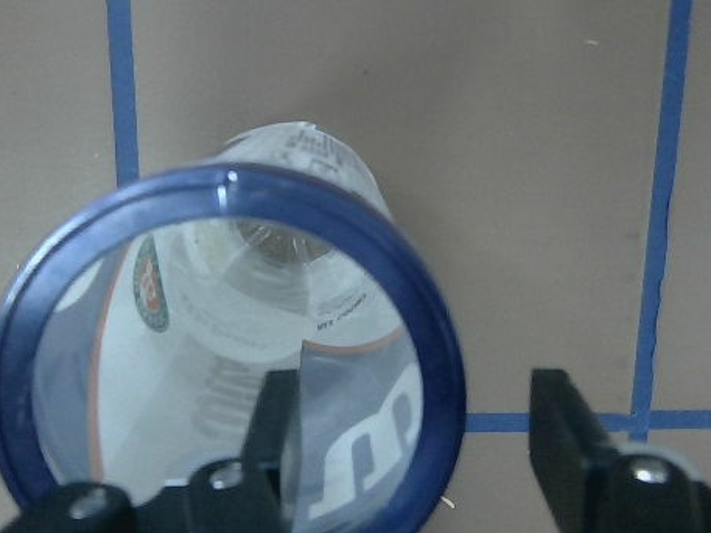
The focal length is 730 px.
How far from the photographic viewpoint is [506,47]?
1.023ft

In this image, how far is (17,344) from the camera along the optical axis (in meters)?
0.126

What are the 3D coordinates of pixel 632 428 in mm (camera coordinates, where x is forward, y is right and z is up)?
(356, 135, -79)

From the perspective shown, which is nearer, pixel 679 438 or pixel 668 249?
pixel 668 249

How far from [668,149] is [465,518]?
201 millimetres

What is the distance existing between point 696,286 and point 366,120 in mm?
174

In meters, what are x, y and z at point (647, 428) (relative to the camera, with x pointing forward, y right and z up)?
(0.357, 0.143, -0.079)

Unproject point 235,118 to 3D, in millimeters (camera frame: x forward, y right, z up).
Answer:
(314, -52, 64)

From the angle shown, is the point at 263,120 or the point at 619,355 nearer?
the point at 263,120

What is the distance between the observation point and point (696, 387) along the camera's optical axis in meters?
0.353

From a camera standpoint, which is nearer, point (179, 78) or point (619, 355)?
point (179, 78)

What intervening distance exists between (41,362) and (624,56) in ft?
0.907

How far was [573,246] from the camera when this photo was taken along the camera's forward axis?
33.4 cm

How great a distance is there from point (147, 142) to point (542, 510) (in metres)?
0.258

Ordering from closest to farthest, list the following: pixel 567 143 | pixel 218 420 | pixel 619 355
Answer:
pixel 218 420 < pixel 567 143 < pixel 619 355

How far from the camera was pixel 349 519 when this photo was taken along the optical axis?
0.421ft

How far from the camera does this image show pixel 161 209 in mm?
125

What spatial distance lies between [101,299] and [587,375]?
0.844 feet

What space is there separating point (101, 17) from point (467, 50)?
156 mm

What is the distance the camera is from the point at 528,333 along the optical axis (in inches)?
13.48

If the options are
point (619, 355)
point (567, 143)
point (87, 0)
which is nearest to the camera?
point (87, 0)

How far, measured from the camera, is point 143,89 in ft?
1.016

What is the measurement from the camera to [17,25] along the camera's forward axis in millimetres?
301
